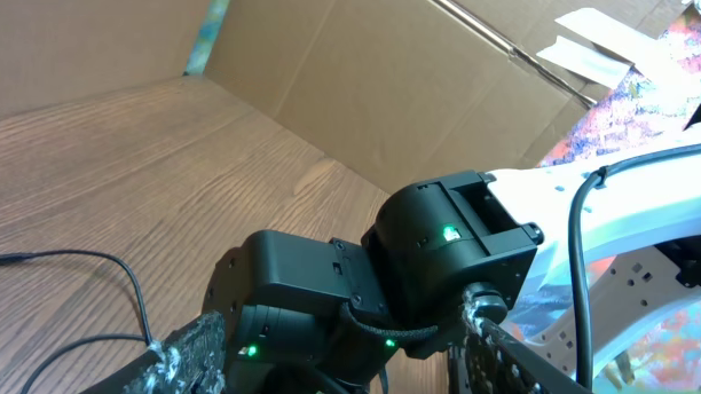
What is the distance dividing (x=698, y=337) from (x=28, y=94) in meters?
1.564

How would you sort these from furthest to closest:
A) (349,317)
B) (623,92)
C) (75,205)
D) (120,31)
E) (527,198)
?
1. (623,92)
2. (120,31)
3. (75,205)
4. (527,198)
5. (349,317)

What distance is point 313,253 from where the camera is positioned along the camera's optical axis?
0.648 ft

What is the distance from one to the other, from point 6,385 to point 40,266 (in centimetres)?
12.3

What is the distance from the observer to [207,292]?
8.36 inches

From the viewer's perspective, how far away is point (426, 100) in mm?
860

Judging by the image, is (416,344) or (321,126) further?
(321,126)

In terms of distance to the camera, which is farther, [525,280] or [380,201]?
[380,201]

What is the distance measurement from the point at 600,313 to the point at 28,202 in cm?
61.8

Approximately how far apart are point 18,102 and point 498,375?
0.681 meters

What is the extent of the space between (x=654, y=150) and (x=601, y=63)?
0.663 metres

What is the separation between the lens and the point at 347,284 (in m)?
0.195

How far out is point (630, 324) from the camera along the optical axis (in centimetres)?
31.4

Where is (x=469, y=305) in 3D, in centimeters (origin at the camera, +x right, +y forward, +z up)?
(5.6, 17.4, -5.1)

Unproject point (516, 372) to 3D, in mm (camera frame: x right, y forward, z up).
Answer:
(31, 68, -33)

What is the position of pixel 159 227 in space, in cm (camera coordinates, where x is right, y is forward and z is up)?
(-25.8, 50.3, -4.1)

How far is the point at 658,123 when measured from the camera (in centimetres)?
79.3

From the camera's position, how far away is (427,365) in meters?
0.569

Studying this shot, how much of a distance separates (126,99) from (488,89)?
735mm

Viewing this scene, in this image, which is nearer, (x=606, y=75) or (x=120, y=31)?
(x=120, y=31)

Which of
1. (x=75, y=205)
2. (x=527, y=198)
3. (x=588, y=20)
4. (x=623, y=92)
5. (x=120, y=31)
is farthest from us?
(x=623, y=92)

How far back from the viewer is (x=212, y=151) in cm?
70.3

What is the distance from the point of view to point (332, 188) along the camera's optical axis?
0.839 m
